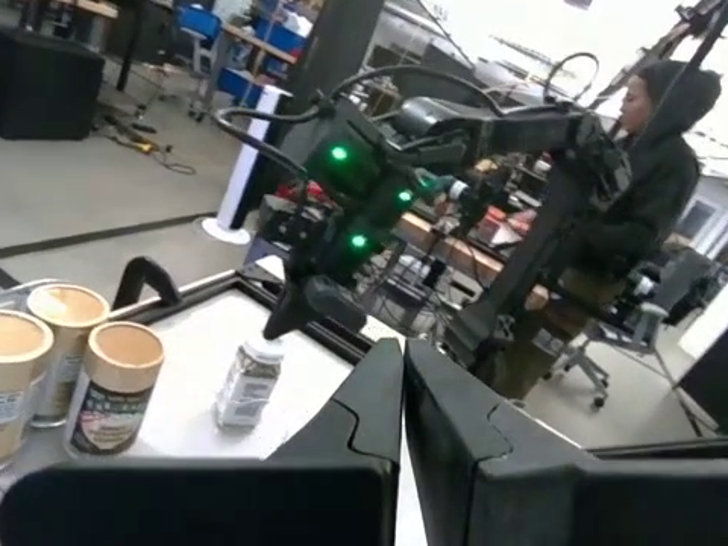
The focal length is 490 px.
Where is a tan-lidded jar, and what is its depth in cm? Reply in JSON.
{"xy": [125, 348], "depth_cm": 38.6}
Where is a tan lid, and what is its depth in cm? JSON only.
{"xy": [69, 305], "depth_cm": 39.8}
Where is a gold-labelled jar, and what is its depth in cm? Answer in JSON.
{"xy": [0, 340], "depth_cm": 33.8}
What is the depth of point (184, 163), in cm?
401.5
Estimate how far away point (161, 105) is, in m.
5.21
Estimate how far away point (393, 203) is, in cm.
45.0
